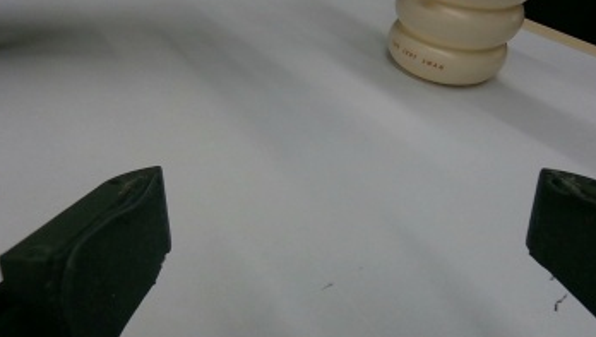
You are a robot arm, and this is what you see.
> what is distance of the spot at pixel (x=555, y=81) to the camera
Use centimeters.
Roughly 32.3 centimeters
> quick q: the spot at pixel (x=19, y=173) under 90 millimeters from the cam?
No
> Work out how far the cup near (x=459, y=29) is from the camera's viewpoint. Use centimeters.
Roughly 26.5 centimeters
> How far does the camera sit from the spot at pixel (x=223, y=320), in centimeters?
Roughly 16.2 centimeters
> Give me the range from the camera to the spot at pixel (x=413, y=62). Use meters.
Roughly 0.296 meters
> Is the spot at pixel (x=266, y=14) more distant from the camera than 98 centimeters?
No
